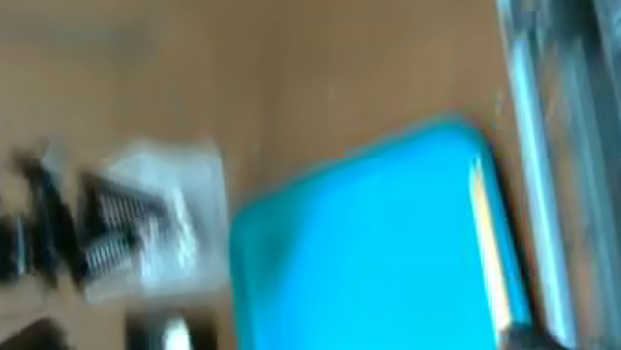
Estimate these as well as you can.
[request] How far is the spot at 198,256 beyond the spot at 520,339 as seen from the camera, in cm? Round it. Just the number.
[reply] 71
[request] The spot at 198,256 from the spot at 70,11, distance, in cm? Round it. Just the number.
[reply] 48
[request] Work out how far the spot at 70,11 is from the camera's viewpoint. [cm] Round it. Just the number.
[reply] 96
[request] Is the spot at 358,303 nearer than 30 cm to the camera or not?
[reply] nope
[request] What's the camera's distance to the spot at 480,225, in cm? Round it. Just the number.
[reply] 45
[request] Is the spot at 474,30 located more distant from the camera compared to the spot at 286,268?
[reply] nope
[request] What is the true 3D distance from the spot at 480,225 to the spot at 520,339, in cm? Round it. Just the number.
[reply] 37
